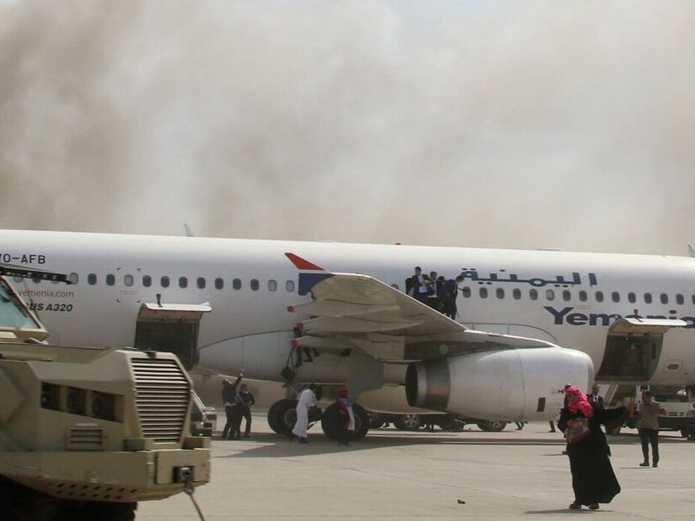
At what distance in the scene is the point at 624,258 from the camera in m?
32.5

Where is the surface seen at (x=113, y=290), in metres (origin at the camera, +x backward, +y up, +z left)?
(-27.44, -0.58, 4.47)

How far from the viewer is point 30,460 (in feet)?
28.9

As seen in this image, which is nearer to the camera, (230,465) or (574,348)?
(230,465)

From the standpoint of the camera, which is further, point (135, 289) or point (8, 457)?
point (135, 289)

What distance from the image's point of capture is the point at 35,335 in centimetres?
1062

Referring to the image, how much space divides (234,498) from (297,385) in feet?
42.5

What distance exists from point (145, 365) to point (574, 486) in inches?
302

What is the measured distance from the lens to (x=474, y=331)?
94.1 ft

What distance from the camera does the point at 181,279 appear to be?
1111 inches

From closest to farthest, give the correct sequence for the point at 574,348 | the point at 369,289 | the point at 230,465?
the point at 230,465, the point at 369,289, the point at 574,348

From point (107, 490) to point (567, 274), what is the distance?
22818 millimetres

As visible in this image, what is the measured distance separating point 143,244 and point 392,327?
5189 millimetres

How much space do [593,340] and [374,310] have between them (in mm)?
6110

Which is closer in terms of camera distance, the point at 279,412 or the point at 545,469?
the point at 545,469

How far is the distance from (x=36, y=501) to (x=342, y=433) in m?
19.1

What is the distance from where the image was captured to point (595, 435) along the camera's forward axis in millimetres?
16282

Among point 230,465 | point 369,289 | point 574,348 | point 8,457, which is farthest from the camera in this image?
point 574,348

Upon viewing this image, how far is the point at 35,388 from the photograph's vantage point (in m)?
8.90

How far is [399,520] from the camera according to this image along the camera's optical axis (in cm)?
1447

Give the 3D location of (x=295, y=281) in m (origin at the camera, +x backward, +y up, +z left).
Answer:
(-28.94, -0.42, 1.04)

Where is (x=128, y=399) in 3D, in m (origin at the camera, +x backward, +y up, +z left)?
(-9.21, -0.89, 1.40)

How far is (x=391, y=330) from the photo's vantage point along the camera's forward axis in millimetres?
27598
